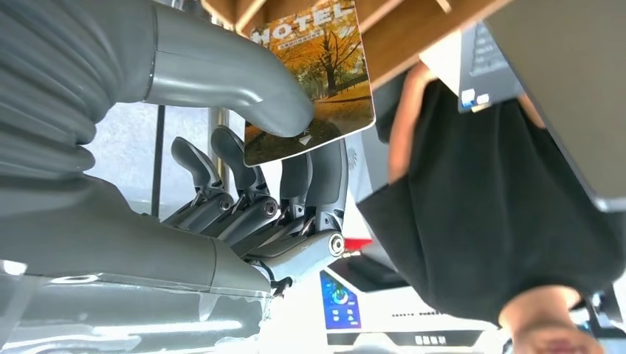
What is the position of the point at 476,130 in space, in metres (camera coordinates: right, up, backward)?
(0.351, 0.109, -0.675)

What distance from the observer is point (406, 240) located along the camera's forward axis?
72.1 cm

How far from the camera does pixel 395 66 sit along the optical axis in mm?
197

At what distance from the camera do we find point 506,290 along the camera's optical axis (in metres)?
0.605

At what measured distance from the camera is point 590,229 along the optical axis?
60.2 centimetres

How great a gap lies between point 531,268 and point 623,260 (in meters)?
0.165

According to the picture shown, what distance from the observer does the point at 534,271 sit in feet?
1.960

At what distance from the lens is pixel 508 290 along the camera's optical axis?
1.981 feet

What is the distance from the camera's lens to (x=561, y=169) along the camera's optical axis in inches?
24.91

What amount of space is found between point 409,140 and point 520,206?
0.256 meters

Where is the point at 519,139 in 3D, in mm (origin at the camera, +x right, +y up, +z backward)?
(436, 89, -663)

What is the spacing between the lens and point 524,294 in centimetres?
59.2

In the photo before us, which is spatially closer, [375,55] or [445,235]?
[375,55]

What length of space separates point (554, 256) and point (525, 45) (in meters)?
0.548

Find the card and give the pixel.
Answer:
(314, 77)

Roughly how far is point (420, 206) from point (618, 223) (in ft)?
1.187

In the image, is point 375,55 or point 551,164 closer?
point 375,55
